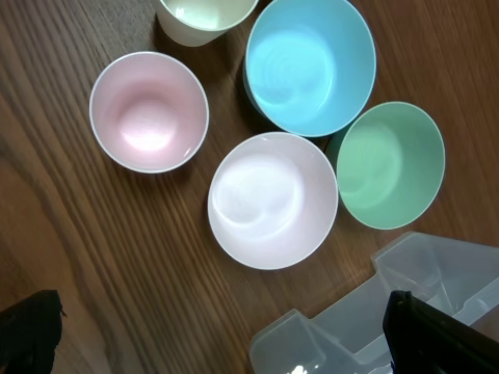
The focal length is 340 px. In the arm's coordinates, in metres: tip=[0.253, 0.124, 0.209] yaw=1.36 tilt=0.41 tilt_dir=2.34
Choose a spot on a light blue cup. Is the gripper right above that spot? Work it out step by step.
Light blue cup: at (311, 61)
Going straight down, the gripper lands at: (166, 195)
Error right in the image ~ 0.138 m
Error up in the image ~ 0.129 m
Image right, in the arm's axes = (cos(yaw), sin(yaw)) = (cos(1.36), sin(1.36)) = (0.209, 0.978)
Image up, in the arm's axes = (-sin(yaw), cos(yaw)) = (-0.978, 0.209)
Move = error right * image right + error up * image up = 0.138 * (0.209, 0.978) + 0.129 * (-0.978, 0.209) = (-0.097, 0.162) m
Target = tip + move = (0.253, 0.124) + (-0.097, 0.162) = (0.156, 0.286) m
Distance to move = sqrt((-0.097)**2 + 0.162**2) = 0.189 m
Lined up (within 0.02 m)? 0.189 >= 0.02, so no
